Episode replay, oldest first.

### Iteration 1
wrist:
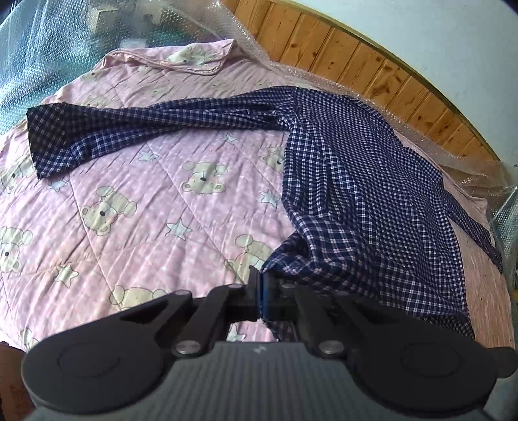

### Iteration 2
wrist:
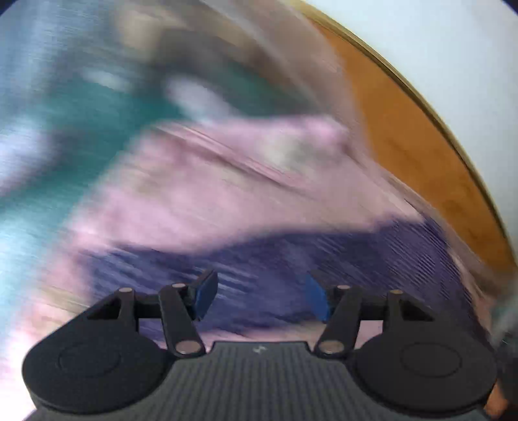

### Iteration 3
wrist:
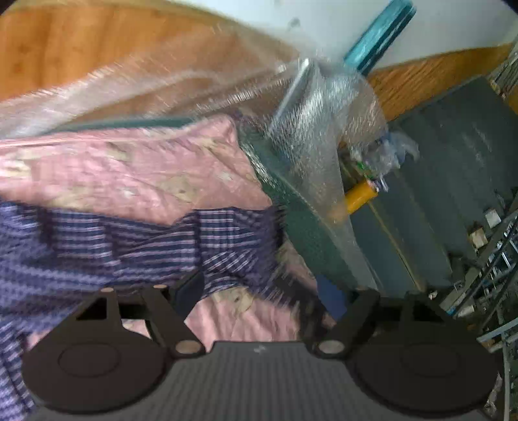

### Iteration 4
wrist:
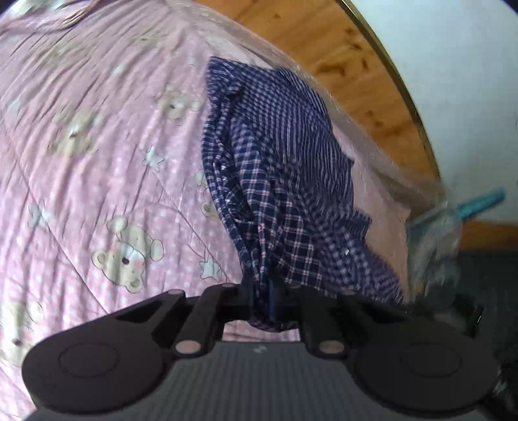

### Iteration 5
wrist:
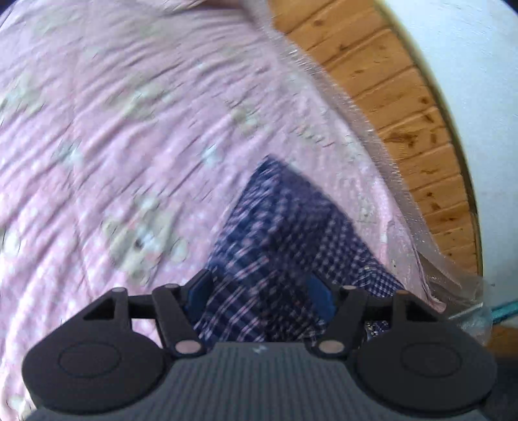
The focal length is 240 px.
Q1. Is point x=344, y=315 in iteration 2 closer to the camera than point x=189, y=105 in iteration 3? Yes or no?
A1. Yes

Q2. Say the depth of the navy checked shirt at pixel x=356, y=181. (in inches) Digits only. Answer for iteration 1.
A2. 15.6

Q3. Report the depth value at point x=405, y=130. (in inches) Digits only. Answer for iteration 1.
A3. 24.8

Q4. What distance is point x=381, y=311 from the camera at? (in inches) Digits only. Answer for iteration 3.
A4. 3.1

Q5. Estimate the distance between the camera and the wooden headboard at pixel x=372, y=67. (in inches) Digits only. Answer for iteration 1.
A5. 20.7

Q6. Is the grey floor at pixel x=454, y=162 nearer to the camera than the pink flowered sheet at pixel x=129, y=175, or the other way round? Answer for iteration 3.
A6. pink flowered sheet

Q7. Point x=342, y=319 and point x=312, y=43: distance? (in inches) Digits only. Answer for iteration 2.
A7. 17.4

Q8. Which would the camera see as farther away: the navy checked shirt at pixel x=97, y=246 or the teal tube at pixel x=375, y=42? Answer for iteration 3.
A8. teal tube

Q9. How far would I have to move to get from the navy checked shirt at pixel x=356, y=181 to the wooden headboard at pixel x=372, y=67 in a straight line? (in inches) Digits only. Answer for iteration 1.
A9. 16.5

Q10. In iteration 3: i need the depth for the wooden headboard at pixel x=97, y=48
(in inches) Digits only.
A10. 8.0

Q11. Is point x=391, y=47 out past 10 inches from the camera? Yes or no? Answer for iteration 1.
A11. Yes

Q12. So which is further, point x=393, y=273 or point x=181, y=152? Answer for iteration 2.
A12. point x=393, y=273

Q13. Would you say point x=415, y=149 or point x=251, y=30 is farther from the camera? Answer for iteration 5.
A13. point x=415, y=149

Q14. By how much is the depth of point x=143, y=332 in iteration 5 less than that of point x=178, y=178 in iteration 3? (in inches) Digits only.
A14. 7.3

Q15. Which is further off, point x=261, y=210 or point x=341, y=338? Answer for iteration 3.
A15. point x=261, y=210

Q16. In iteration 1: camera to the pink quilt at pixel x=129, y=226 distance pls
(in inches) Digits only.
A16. 8.6

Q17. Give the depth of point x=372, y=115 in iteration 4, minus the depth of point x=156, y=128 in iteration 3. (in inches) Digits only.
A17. 7.3

